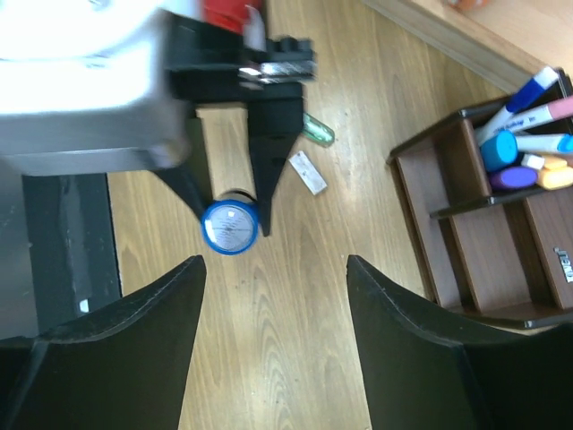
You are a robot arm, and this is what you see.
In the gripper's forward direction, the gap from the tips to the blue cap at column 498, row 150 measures 0.129 m.
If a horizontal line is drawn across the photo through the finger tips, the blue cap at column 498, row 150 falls above it.
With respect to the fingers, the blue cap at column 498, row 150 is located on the right.
